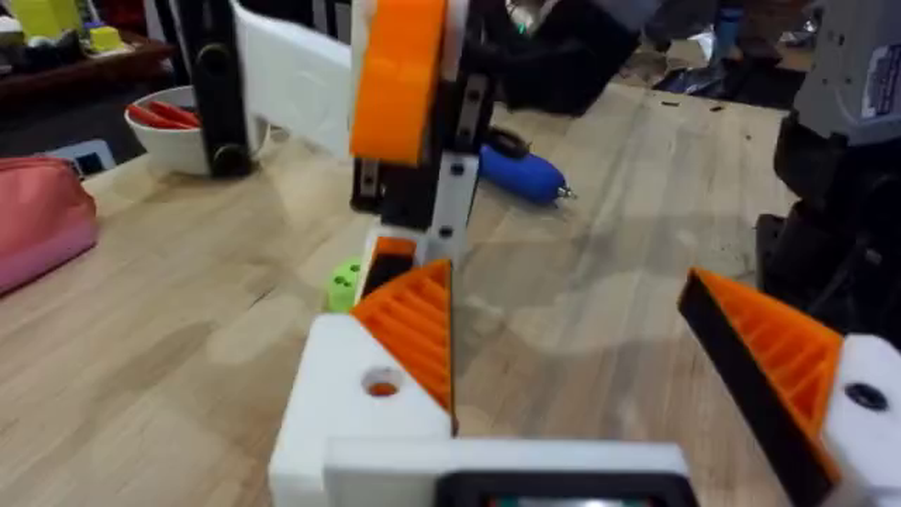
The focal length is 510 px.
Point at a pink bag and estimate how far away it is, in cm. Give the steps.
Position in the image: (48, 210)
Endpoints: (49, 158), (49, 269)
Size in pixels = 269 - 158 = 111 px
Real size ≈ 10.1 cm
Depth = focal length × real size / size in pixels = 510 × 10.1 / 111 = 46.4 cm
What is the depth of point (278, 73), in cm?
28.2
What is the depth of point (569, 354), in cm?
38.6
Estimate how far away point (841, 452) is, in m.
0.134
